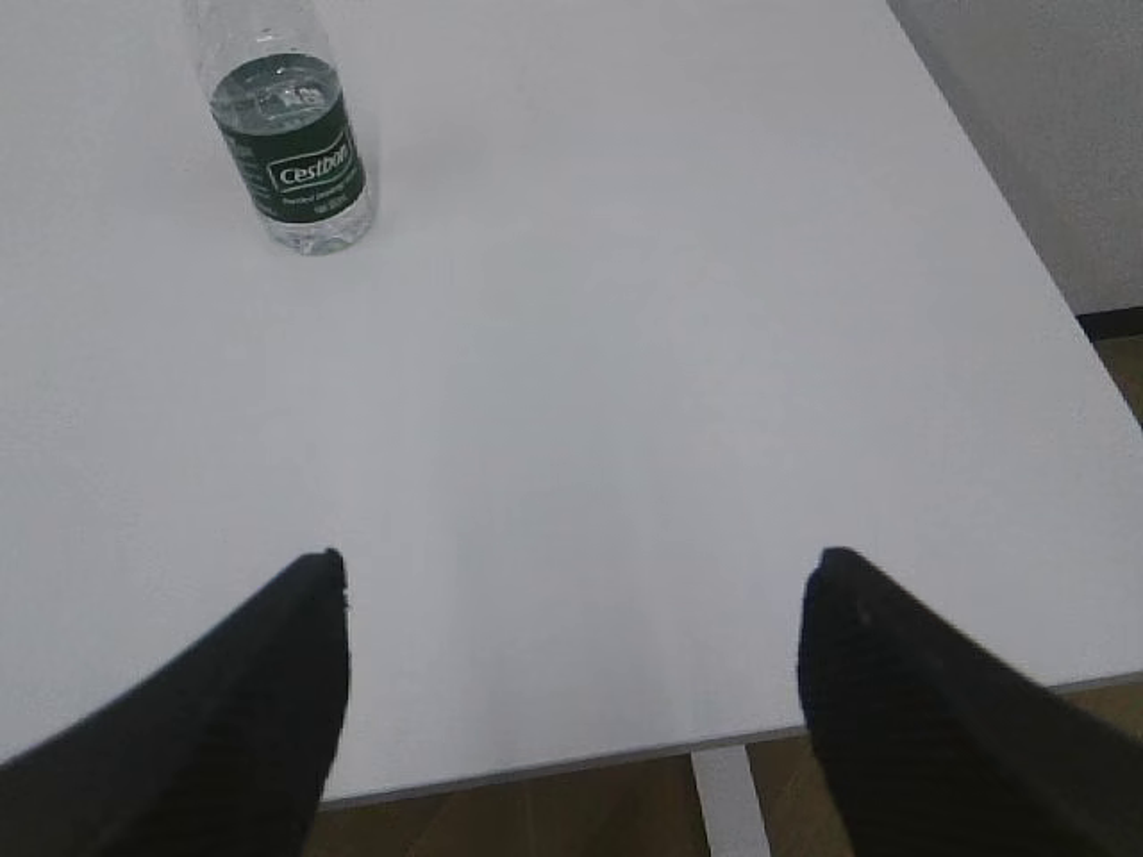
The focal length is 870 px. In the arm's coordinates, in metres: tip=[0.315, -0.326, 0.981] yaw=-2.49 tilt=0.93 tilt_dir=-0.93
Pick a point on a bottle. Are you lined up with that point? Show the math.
Bottle: pixel (292, 143)
Going straight down, the gripper lands at: (551, 767)
Error right in the picture ≈ -0.113 m
Error up in the picture ≈ 0.252 m
Picture right, in the arm's axes = (cos(yaw), sin(yaw)) = (cos(-2.49), sin(-2.49)) = (-0.795, -0.606)
Picture up, in the arm's axes = (-sin(yaw), cos(yaw)) = (0.606, -0.795)
Move = error right · picture right + error up · picture up = -0.113 · (-0.795, -0.606) + 0.252 · (0.606, -0.795) = (0.243, -0.132) m
Target = tip + move = (0.315, -0.326) + (0.243, -0.132) = (0.558, -0.458) m
Distance to move = √(0.243² + (-0.132)²) = 0.277 m
Lined up (within 0.02 m)? 0.277 ≥ 0.02, so no
